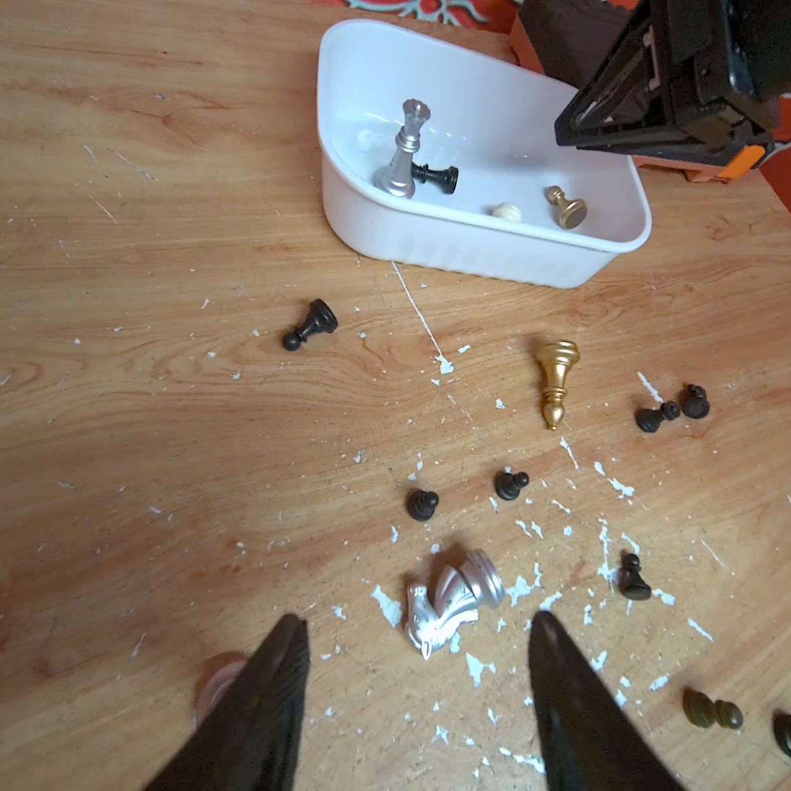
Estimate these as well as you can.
Question: Would you disagree or agree with calling it a mistake to say the gold pawn near (x=560, y=355) is left of the gripper from the camera's view?
Answer: agree

Question: Turning the picture a quarter turn counterclockwise, is the black pawn near (x=318, y=322) then below or above the gold pawn near (x=560, y=355)?
Answer: below

